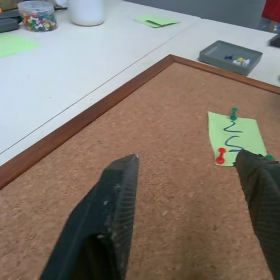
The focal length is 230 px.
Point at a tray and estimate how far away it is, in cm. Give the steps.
Pixel: (216, 54)
Opposite edges: (203, 49), (256, 65)
Size in pixels = sqrt((256 - 203)**2 + (65 - 49)**2) = 55 px
True size ~ 9.4 cm
Distance from the camera = focal length * true size / size in pixels = 230 * 9.4 / 55 = 39.3 cm
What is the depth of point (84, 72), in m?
0.323
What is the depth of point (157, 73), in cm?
30.8
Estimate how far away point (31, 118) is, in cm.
23.9
